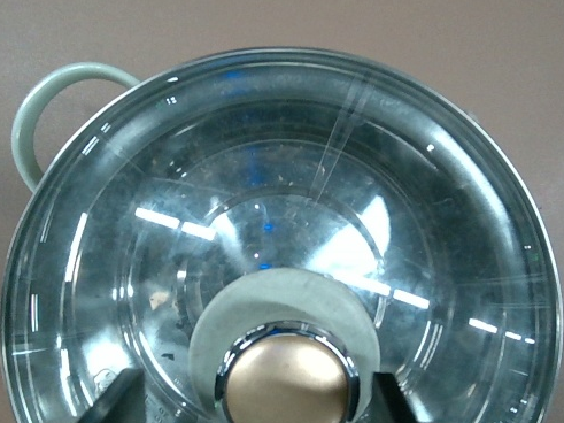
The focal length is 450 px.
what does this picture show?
a close view from above of a pot covered by a clear glass lid with a shiny metallic-topped knob, with a pale green loop handle sticking out at the upper left.
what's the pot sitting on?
it's resting on a plain brownish surface.
Would you say the spot at pixel (40, 350) or the spot at pixel (236, 406) is farther from the camera?
the spot at pixel (40, 350)
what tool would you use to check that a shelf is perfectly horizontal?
a spirit level
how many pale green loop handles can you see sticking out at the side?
just one
Tell me how far into the scene the spot at pixel (242, 122) sits, measured from the camera.
0.209 m
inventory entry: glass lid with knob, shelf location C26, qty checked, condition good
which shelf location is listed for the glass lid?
C26
depth check: the spot at pixel (474, 46) vs the copper knob at (288, 389), which is farther
the spot at pixel (474, 46)
